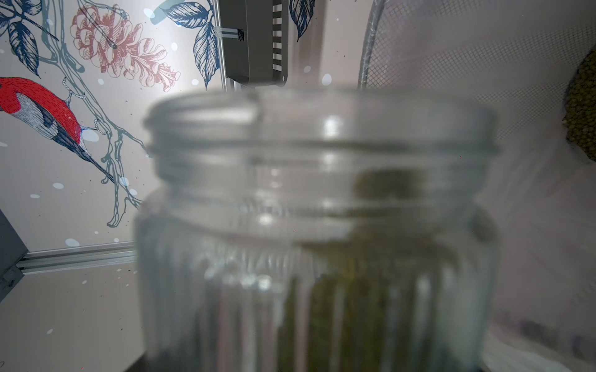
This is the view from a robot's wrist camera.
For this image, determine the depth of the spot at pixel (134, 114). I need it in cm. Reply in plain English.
The spot at pixel (134, 114) appears at a camera distance of 43.9 cm.

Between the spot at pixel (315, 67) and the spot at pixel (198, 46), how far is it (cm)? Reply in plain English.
The Euclidean distance from the spot at pixel (198, 46) to the spot at pixel (315, 67) measures 24.0 cm.

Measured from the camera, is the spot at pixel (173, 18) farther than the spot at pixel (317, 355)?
Yes

